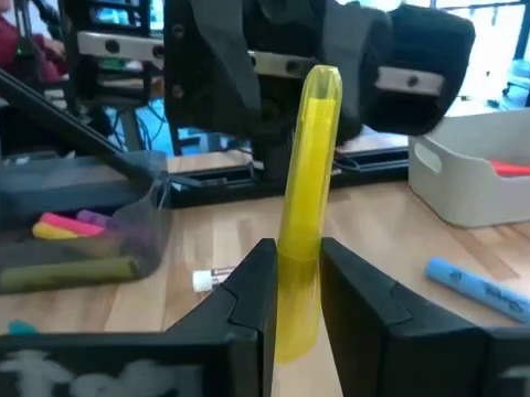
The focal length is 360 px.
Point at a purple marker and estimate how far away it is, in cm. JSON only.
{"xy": [88, 216], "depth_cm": 41.2}
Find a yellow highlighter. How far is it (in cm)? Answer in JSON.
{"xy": [319, 110], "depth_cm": 9.5}
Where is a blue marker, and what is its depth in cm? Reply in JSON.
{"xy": [508, 302], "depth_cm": 26.4}
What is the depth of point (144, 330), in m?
0.28
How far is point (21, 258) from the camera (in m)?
0.31
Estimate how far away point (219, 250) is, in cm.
37.1
